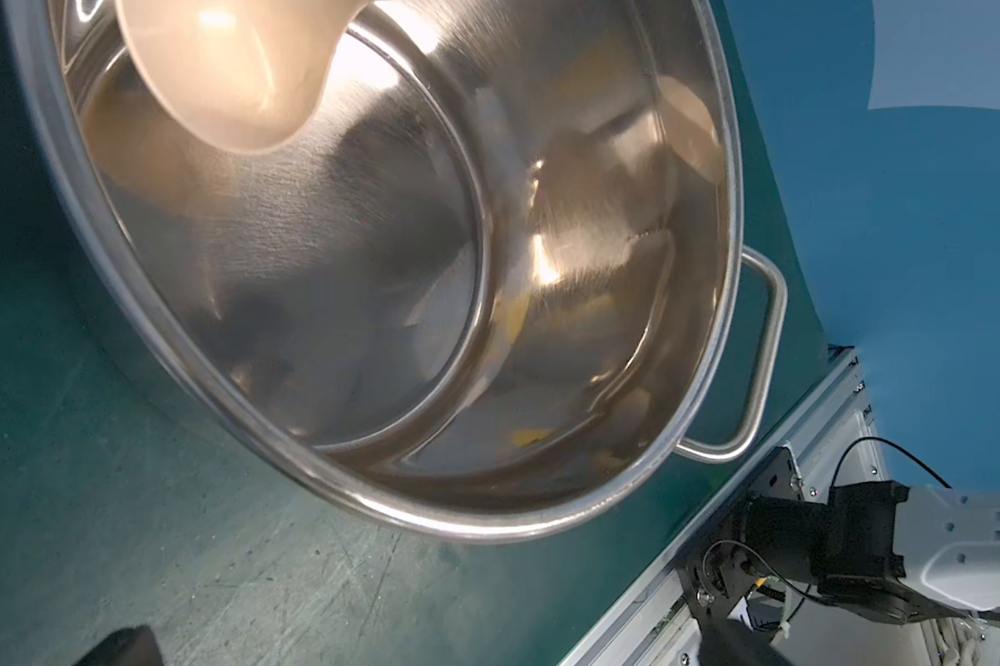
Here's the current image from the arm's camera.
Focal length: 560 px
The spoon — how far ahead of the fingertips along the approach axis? 162mm
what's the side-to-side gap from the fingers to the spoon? Left: 70mm
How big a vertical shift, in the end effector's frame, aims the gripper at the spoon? Up: 87mm
